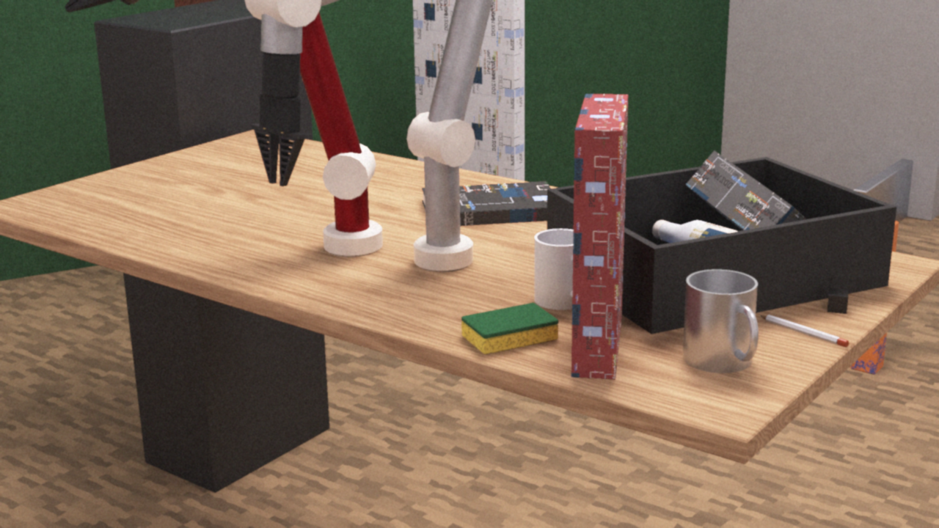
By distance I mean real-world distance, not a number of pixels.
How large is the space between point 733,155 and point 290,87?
3.810 meters

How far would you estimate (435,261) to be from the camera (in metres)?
1.887

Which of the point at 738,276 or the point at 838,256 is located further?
the point at 838,256

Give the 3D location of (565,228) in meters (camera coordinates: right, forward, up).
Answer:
(0.142, 1.843, 0.052)

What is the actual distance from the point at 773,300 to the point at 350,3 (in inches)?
122.81

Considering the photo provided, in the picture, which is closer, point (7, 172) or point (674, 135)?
point (7, 172)

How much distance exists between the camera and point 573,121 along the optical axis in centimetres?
513.9

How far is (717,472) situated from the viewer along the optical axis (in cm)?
301.6

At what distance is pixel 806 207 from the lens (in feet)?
6.370

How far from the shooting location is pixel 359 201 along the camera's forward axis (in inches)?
76.92

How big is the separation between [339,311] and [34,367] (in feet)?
7.184

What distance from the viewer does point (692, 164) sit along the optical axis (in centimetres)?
547.9

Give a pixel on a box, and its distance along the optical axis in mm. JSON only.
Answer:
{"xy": [739, 196], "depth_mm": 1850}

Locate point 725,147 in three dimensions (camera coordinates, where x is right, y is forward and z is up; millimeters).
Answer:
(1063, 5206, 482)

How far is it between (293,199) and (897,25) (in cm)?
314.1

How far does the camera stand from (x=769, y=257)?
5.599ft

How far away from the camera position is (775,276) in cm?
172.1

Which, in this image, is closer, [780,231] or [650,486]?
[780,231]
